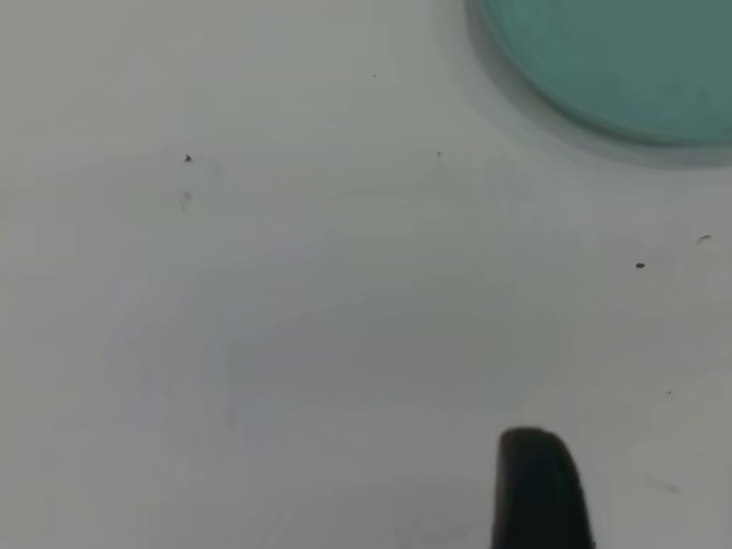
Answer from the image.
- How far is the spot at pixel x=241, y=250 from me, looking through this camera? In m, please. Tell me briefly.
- Its depth is about 0.483 m.
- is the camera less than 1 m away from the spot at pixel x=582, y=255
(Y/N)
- Y
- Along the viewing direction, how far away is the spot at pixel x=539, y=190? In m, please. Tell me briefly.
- Estimated at 0.488 m.
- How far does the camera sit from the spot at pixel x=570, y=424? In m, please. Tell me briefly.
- The depth is 0.441 m.
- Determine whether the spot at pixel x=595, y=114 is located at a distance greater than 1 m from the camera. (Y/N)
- N
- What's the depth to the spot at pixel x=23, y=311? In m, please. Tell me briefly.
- The spot at pixel x=23, y=311 sits about 0.475 m away.
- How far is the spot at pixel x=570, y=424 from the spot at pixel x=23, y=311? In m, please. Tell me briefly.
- roughly 0.243 m
